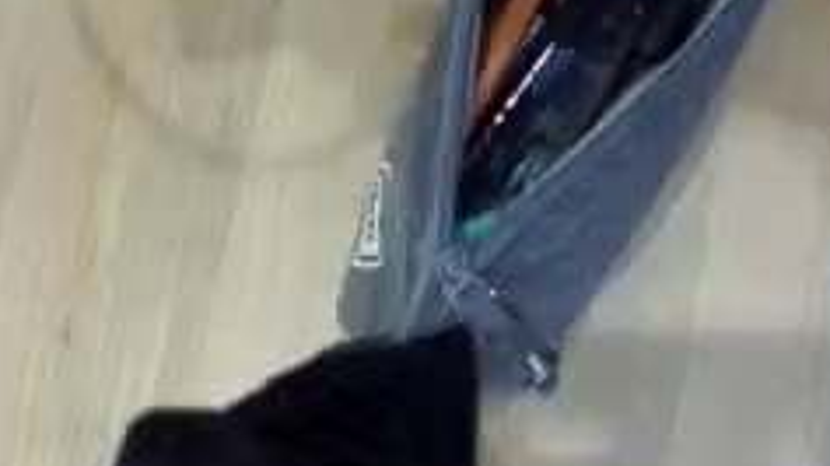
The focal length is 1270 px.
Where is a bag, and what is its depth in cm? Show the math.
Position in the image: (509, 282)
Endpoints: (438, 23), (685, 146)
Size in pixels = √((685 - 438)² + (146 - 23)²) = 276 px
Actual size ≈ 9.0 cm
Depth = focal length · actual size / size in pixels = 1270 · 9.0 / 276 = 41.4 cm
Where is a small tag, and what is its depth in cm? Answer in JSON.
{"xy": [369, 257], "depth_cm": 44.8}
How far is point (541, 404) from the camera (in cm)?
47.9
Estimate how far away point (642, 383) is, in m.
0.477
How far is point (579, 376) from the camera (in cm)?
47.9
